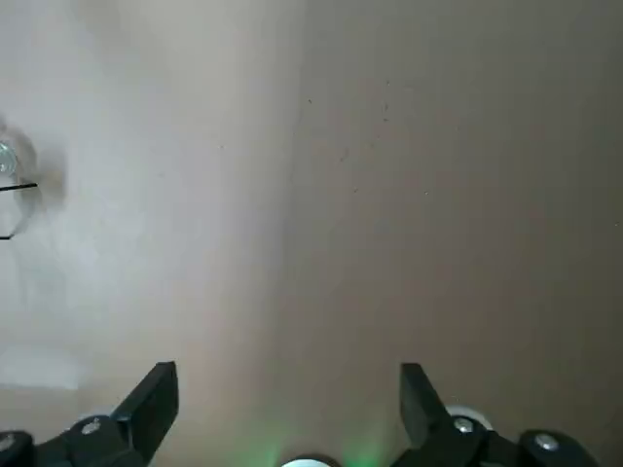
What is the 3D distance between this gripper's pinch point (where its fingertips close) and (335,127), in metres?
0.484

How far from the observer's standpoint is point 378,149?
58.8cm

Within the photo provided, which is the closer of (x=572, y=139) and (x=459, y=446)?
(x=459, y=446)

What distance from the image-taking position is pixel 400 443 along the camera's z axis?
2.259 ft

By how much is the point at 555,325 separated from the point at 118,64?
0.827 meters

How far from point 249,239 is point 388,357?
12.43 inches

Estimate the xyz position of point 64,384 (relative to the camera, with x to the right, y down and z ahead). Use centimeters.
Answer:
(-45.5, 27.5, 68.5)

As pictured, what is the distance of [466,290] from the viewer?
62.8cm

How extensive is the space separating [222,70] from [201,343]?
456mm

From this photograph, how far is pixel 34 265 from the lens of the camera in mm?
644

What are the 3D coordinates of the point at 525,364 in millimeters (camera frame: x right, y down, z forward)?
(370, 225, 651)

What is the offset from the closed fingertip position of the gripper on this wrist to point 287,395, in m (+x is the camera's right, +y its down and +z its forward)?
(-0.037, 0.234, 0.521)

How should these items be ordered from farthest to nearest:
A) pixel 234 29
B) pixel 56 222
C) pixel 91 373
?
1. pixel 91 373
2. pixel 56 222
3. pixel 234 29

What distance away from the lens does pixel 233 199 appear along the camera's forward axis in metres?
0.612

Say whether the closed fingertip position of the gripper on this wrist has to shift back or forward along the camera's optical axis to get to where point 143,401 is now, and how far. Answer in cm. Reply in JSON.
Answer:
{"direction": "back", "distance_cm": 4.4}

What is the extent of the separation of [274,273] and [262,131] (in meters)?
0.231

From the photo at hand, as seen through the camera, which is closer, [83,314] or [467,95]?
[467,95]

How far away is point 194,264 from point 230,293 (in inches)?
3.07

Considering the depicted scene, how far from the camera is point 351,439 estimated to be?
2.263 feet

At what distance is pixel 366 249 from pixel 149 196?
366mm

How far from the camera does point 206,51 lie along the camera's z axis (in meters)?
0.568

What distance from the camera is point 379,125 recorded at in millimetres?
581

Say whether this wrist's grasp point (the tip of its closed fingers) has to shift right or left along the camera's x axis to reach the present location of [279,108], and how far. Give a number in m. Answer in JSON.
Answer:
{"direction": "left", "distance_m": 0.042}

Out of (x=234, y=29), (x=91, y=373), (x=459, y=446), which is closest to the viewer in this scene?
(x=459, y=446)

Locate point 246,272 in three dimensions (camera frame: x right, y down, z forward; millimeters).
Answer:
(-111, 64, 634)

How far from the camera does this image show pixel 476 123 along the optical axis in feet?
1.887
